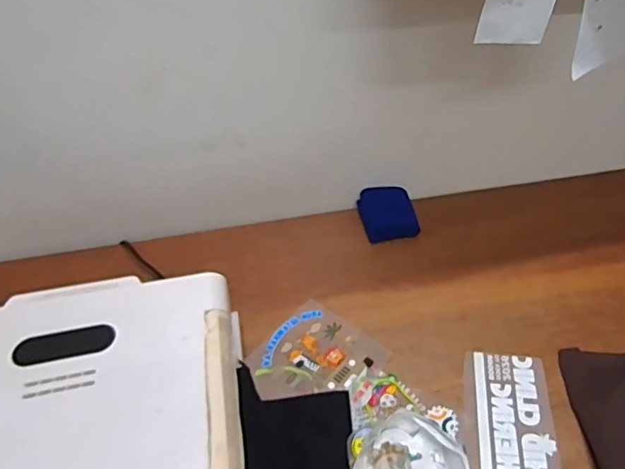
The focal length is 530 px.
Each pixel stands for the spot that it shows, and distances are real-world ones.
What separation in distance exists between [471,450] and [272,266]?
0.498m

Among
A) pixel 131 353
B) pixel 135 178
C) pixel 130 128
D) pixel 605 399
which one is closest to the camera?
pixel 131 353

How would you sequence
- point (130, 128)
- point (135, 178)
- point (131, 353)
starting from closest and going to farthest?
point (131, 353)
point (130, 128)
point (135, 178)

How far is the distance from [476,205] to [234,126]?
529mm

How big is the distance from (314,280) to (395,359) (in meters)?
0.233

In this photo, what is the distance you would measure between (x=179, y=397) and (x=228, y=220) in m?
0.489

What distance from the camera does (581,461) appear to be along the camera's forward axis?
2.523 feet

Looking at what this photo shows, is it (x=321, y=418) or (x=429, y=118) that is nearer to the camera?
(x=321, y=418)

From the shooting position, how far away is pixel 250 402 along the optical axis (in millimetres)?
860

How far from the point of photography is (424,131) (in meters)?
1.065

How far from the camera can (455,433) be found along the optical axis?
81.1cm

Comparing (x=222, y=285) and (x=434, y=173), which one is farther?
(x=434, y=173)

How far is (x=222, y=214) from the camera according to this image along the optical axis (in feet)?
3.671

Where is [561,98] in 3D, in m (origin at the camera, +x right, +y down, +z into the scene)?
(0.501, -0.273, 1.001)

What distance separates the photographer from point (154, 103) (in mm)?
930

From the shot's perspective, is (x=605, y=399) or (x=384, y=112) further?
(x=384, y=112)

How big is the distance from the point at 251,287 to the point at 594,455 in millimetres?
649

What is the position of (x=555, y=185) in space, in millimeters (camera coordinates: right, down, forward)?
(554, -110, 1140)

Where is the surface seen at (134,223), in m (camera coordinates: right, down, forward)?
(-0.357, -0.024, 1.148)

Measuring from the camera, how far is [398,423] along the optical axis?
2.635ft

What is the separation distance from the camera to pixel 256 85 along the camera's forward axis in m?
0.967

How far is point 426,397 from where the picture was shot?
0.857 m

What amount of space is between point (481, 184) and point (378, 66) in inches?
13.99
